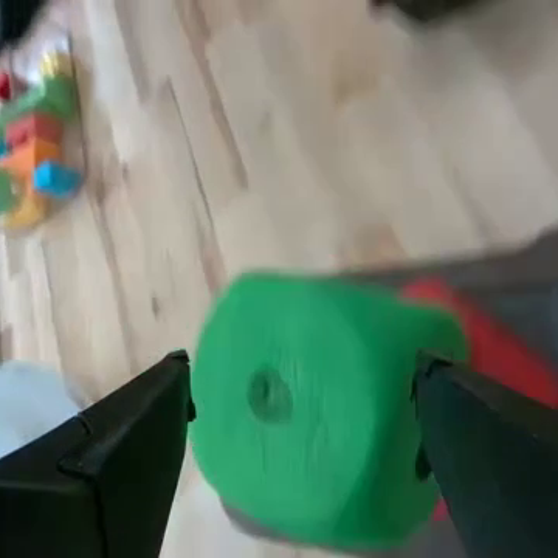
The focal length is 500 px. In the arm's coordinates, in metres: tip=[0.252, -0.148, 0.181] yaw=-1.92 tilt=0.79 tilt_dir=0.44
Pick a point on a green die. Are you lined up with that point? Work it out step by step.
Green die: pixel (316, 411)
Where the gripper would land if it went straight down: (365, 371)
Gap right in the image ≈ -0.016 m
Gap up in the image ≈ -0.011 m
Image right, in the arm's axes = (cos(yaw), sin(yaw)) = (cos(-1.92), sin(-1.92)) = (-0.342, -0.940)
Image up, in the arm's axes = (-sin(yaw), cos(yaw)) = (0.940, -0.342)
Move = gap right × image right + gap up × image up = -0.016 × (-0.342, -0.940) + (-0.011) × (0.940, -0.342) = (-0.005, 0.019) m
Goal = tip + move = (0.252, -0.148) + (-0.005, 0.019) = (0.247, -0.129) m
Length of the move = √((-0.005)² + 0.019²) = 0.01965 m
Lined up (within 0.02 m)? 0.01965 < 0.02, so yes
